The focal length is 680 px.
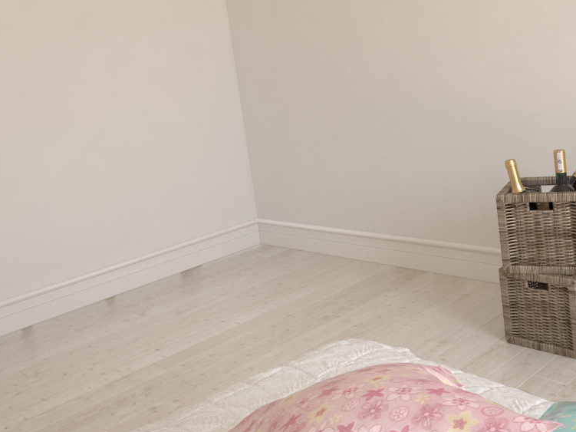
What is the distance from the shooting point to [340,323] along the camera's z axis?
2.78 meters

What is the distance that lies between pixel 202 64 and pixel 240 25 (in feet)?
1.05

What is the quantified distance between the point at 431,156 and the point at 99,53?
1.75 meters

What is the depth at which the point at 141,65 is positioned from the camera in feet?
11.7

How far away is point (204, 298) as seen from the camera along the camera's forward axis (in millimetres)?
3334

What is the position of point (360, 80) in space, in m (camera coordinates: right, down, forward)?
(0.35, -0.66, 3.26)

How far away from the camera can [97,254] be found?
11.5 feet

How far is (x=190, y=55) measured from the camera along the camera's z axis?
3.76 metres

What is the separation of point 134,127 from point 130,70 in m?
0.30

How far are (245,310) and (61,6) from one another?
5.63 ft

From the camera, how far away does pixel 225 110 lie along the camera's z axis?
13.0 ft

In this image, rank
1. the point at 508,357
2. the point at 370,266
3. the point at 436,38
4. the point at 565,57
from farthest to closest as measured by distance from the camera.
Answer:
the point at 370,266
the point at 436,38
the point at 565,57
the point at 508,357

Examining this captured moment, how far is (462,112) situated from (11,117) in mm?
2063

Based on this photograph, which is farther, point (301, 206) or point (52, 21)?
point (301, 206)

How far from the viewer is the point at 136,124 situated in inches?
141

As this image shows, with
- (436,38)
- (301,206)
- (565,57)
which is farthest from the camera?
(301,206)

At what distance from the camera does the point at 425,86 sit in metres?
2.97

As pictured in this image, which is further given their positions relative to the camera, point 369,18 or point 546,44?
point 369,18

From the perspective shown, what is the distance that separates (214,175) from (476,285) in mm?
1677

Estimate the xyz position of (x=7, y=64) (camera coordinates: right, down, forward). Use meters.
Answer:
(-1.30, -0.70, 3.13)

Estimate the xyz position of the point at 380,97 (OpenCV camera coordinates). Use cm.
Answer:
(44, -57, 319)

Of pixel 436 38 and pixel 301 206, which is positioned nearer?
pixel 436 38

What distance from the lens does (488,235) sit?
2934 millimetres
